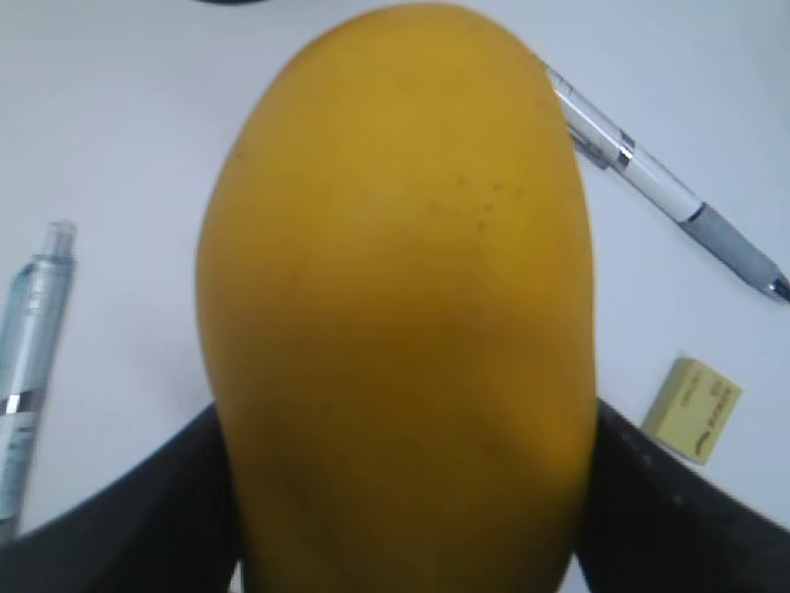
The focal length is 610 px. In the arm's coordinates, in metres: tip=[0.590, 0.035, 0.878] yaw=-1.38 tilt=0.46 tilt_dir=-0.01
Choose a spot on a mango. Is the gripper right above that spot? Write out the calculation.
Mango: pixel (400, 320)
Spot straight below the gripper: (409, 453)
Error right in the image ≈ -0.007 m
Error up in the image ≈ 0.026 m
Image right, in the arm's axes = (cos(yaw), sin(yaw)) = (cos(-1.38), sin(-1.38)) = (0.190, -0.982)
Image up, in the arm's axes = (-sin(yaw), cos(yaw)) = (0.982, 0.190)
Move = error right × image right + error up × image up = -0.007 × (0.190, -0.982) + 0.026 × (0.982, 0.190) = (0.024, 0.012) m
New position = tip + move = (0.590, 0.035) + (0.024, 0.012) = (0.614, 0.047) m
Length of the move = √(0.024² + 0.012²) = 0.027 m
Lined up (within 0.02 m)? 0.027 ≥ 0.02, so no
